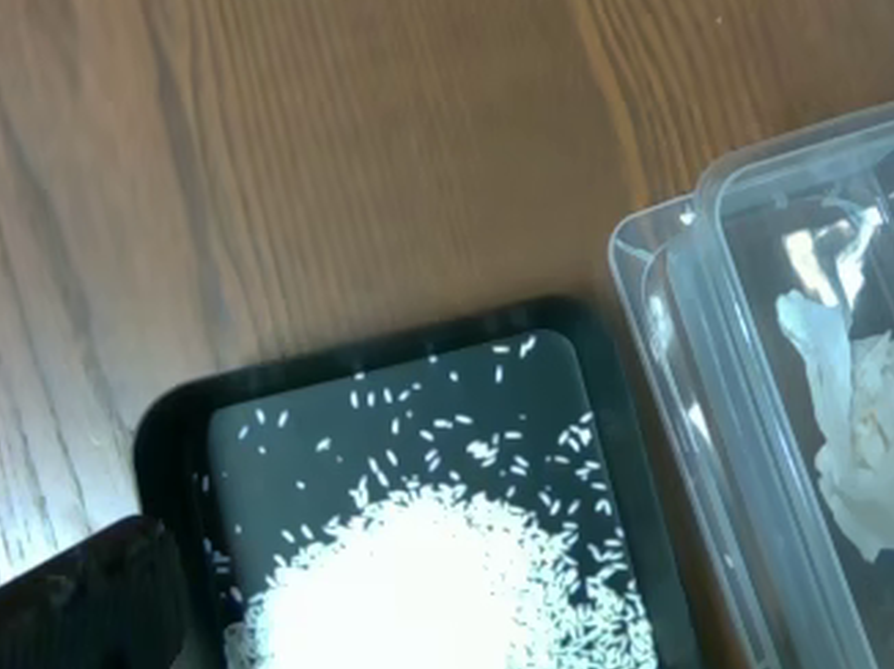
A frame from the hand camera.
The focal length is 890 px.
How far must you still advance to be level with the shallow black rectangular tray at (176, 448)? around 214 mm
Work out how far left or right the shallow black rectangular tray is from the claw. left by 161 mm
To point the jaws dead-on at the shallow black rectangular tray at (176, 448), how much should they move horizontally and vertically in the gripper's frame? left by 161 mm; down by 158 mm
